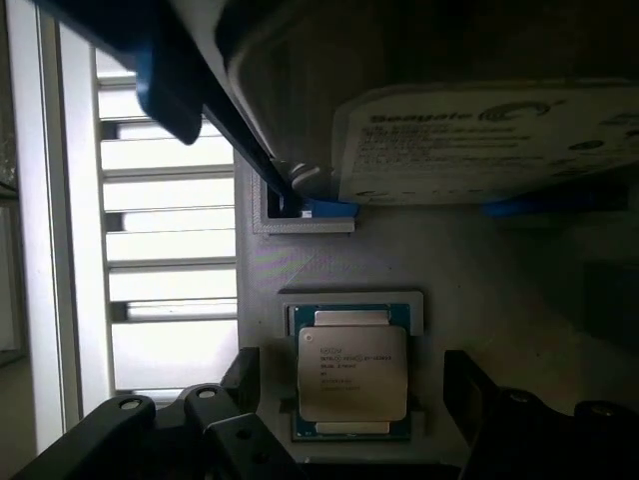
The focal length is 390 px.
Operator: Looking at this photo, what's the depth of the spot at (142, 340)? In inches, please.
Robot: 6.9 inches
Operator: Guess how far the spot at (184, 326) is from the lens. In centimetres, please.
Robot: 17.4 centimetres
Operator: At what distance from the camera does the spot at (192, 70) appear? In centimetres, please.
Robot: 4.0 centimetres
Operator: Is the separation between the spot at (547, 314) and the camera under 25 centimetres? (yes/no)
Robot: Yes
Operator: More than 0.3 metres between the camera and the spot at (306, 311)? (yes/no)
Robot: No
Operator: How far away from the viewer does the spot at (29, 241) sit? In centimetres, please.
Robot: 17.2 centimetres
